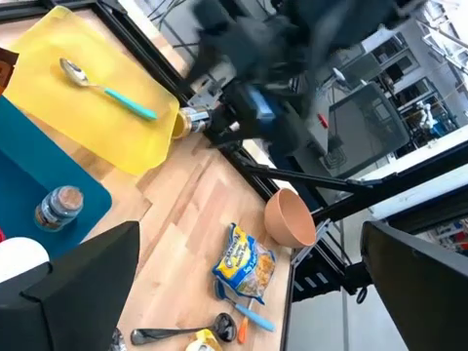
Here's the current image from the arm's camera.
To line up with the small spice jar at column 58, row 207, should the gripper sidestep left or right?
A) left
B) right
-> A) left
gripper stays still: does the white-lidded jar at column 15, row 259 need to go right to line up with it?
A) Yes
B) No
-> A) Yes
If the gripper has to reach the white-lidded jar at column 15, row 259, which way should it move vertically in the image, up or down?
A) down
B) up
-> A) down
